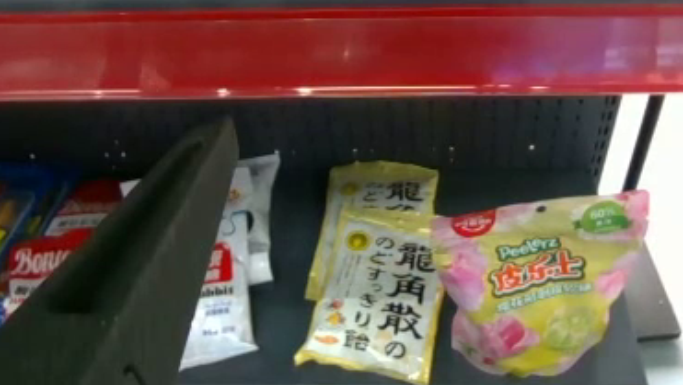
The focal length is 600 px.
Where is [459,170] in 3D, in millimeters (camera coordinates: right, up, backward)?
(153, 27, -767)

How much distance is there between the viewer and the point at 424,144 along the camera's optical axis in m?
0.759

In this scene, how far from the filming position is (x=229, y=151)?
127 mm

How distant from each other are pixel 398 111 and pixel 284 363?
1.029 feet

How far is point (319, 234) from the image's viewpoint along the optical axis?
2.384 ft

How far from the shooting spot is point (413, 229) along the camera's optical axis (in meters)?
0.681

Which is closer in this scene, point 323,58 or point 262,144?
point 323,58

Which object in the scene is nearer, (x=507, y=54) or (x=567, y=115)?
(x=507, y=54)

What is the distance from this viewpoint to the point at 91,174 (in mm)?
830

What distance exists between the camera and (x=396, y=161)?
779 millimetres

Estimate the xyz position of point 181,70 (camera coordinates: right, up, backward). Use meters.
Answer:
(-0.070, 0.055, -0.282)

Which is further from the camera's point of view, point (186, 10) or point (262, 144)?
point (262, 144)

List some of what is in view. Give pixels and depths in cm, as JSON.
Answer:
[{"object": "yellow bag", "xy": [376, 286], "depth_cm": 64.2}, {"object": "green-pink bag", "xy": [542, 279], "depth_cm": 50.7}]

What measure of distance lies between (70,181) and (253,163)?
0.238m

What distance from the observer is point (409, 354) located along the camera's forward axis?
59.7cm

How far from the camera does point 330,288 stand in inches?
25.46

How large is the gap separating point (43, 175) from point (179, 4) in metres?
0.604

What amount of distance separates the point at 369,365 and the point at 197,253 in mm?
514
